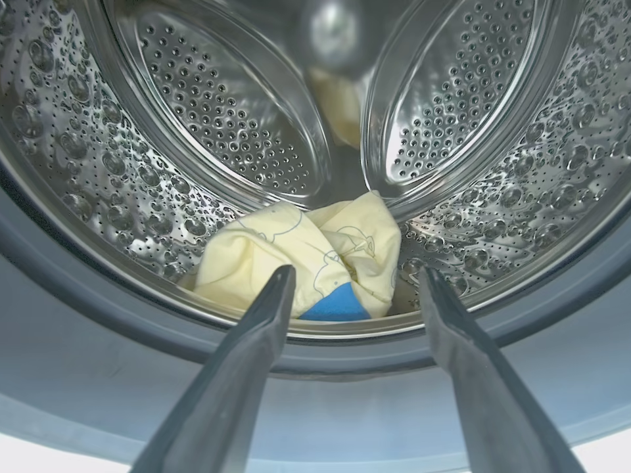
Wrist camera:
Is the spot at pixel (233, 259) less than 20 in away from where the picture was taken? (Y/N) Y
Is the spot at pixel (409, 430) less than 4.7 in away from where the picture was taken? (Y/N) N
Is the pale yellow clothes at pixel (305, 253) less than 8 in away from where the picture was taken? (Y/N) N
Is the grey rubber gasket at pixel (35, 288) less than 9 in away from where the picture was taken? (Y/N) Y
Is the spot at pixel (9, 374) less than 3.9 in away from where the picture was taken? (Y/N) N
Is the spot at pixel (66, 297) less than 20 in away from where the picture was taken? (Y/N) Y
